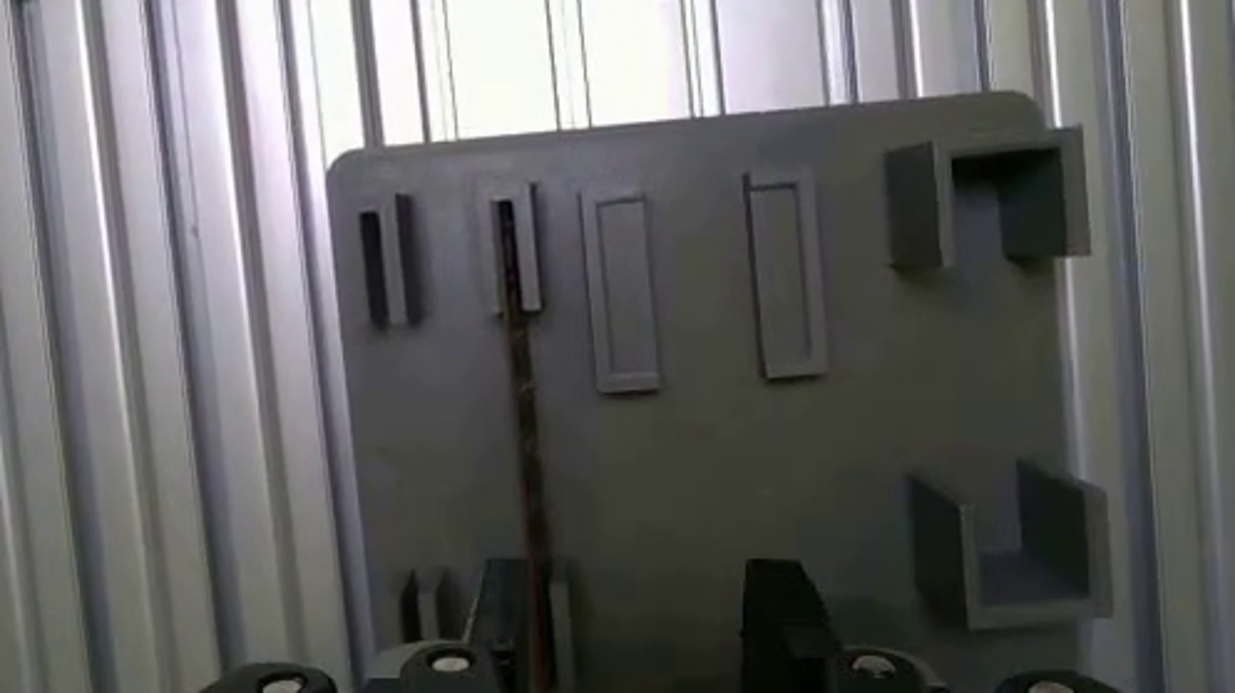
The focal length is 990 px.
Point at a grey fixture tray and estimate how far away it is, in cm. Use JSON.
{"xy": [796, 331], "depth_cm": 27.6}
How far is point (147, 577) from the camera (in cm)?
29.5
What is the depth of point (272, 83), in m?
0.29
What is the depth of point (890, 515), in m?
0.28
